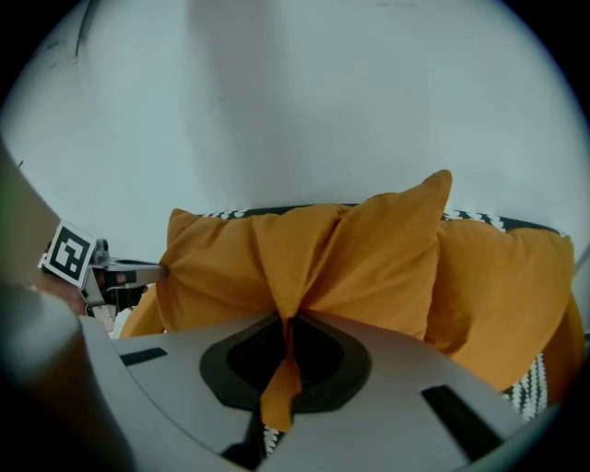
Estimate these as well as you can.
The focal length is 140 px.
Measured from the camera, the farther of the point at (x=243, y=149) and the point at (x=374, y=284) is the point at (x=243, y=149).
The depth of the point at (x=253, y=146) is two hundred fifty millimetres.
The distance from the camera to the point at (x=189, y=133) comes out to two hundred sixty-six millimetres.
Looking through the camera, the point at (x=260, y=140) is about two hundred thirty-eight millimetres away.
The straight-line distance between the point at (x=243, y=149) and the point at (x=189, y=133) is one hundred ninety-four millimetres.
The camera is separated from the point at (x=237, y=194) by three hundred sixty millimetres.
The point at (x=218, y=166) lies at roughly three hundred sixteen millimetres from the camera.
